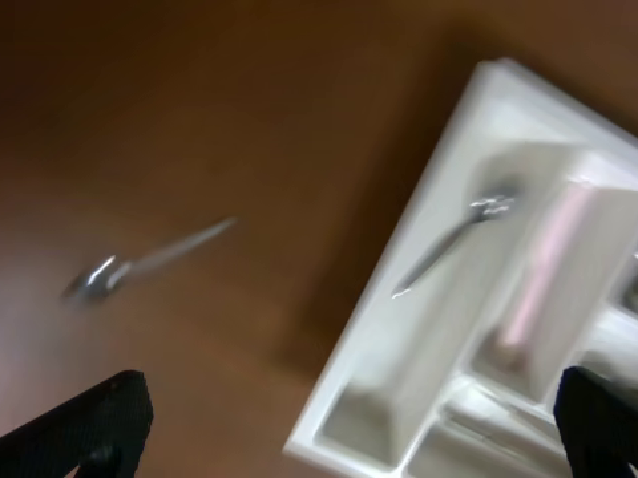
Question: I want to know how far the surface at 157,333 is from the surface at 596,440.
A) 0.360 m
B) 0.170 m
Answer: A

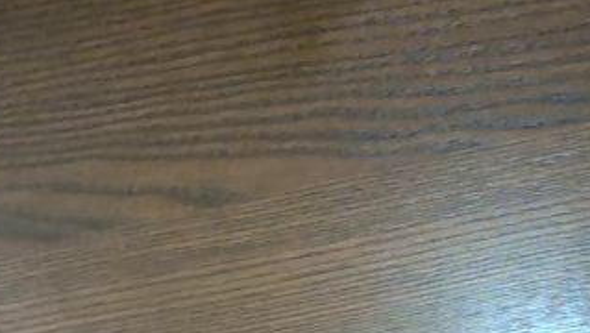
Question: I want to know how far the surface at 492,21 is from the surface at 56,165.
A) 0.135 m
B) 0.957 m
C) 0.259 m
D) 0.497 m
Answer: A

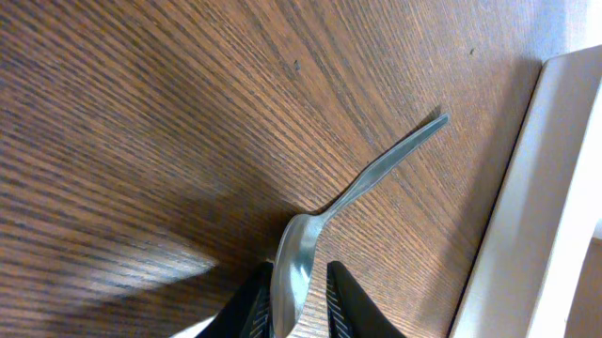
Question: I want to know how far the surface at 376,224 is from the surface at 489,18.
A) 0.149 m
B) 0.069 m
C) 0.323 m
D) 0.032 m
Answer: A

